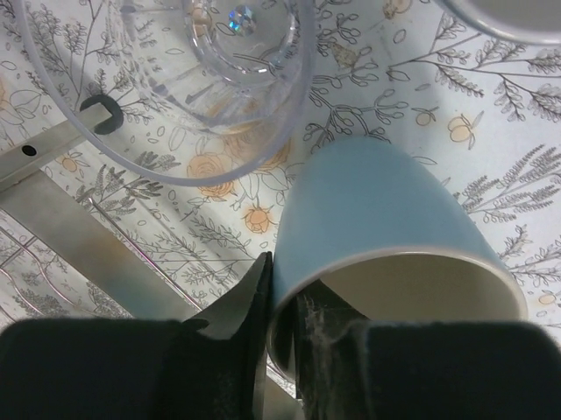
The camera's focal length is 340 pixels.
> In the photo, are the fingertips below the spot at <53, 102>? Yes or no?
Yes.
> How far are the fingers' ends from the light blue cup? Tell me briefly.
It's 6.2 cm.
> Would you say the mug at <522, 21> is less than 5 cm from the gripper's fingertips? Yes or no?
No.
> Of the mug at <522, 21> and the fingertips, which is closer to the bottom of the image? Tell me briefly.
The fingertips are nearer the bottom of the image than the mug at <522, 21>.
